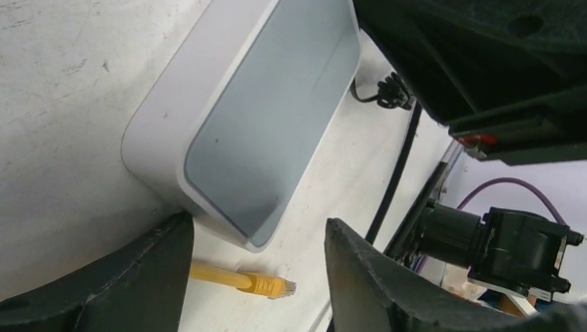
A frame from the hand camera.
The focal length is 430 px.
real distance the surface at (48, 95) to the surface at (584, 245): 0.474 m.
sensor-to-surface at (71, 145) distance: 0.106 m.
dist the surface at (71, 145) to the surface at (507, 247): 0.436 m.
farther one between the surface at (413, 86) and the surface at (340, 205): The surface at (340, 205).
true distance the surface at (340, 205) to the surface at (413, 86): 0.117 m.
camera range to the surface at (584, 245): 0.421 m.
the surface at (48, 95) distance from viewpoint: 0.098 m.
the surface at (507, 247) depth from viewpoint: 0.438 m.
